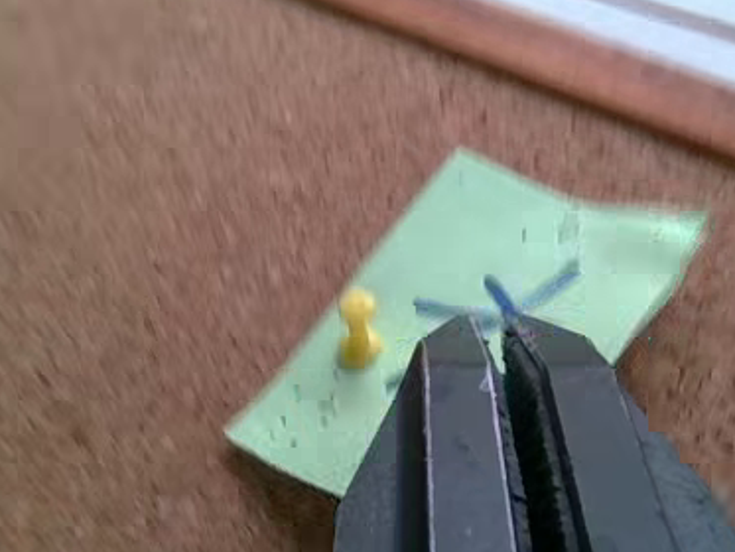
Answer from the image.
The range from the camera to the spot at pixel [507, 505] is 6.4 centimetres.
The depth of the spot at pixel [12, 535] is 12.4 centimetres.
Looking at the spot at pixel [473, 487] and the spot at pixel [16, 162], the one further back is the spot at pixel [16, 162].
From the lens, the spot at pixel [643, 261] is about 14.1 centimetres away.
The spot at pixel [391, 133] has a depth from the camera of 16.9 centimetres.
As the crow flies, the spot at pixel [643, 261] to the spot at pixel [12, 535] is 11.8 centimetres.
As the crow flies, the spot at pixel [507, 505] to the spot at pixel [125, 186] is 12.7 centimetres.
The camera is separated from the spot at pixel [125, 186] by 16.7 centimetres.
